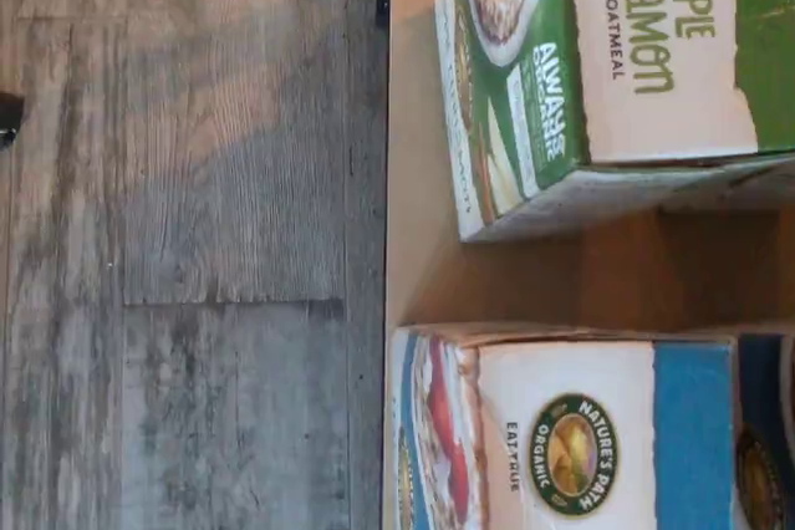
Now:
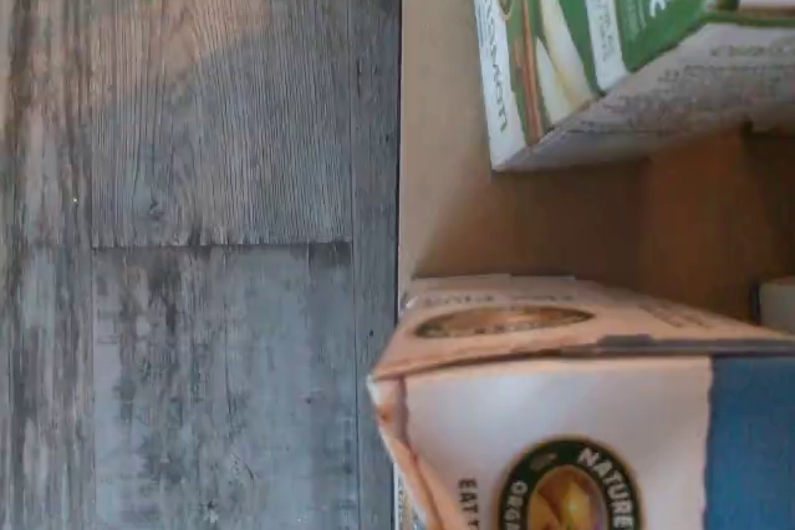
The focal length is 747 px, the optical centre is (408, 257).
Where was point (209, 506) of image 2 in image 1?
[220, 529]
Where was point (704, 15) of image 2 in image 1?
[573, 166]
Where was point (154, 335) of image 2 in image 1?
[175, 379]
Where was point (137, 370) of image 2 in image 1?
[159, 410]
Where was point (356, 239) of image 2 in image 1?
[348, 297]
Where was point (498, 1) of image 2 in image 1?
[462, 120]
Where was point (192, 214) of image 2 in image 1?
[209, 276]
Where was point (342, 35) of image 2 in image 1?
[338, 128]
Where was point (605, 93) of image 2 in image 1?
[529, 200]
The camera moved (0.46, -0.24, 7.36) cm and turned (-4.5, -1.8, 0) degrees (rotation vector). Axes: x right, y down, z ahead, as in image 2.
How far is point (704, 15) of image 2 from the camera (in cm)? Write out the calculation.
In image 1: (573, 166)
Lens distortion: small
With the camera's turn undone = (573, 166) rotated by (4.5, 1.8, 0) degrees = (600, 105)
Parallax in x = 600 - 704 = -104 px
Pixels from centre = 600 - 408 = 192 px
Depth = (focal length · move right - pixels from centre · move ahead) / parallax = (747 · 0.46 - 192 · 7.36) / (-104) = (343.62 - 1413.12) / (-104) = -1069.5 / (-104) = 10.3 cm
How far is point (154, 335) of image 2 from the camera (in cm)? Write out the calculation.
In image 1: (175, 379)
Lens distortion: small
With the camera's turn undone = (175, 379) rotated by (4.5, 1.8, 0) degrees = (203, 319)
Parallax in x = 203 - 154 = 49 px
Pixels from centre = 203 - 408 = -205 px
Depth = (focal length · move right - pixels from centre · move ahead) / parallax = (747 · 0.46 - (-205) · 7.36) / 49 = (343.62 - (-1508.8)) / 49 = 1852.42 / 49 = 37.8 cm
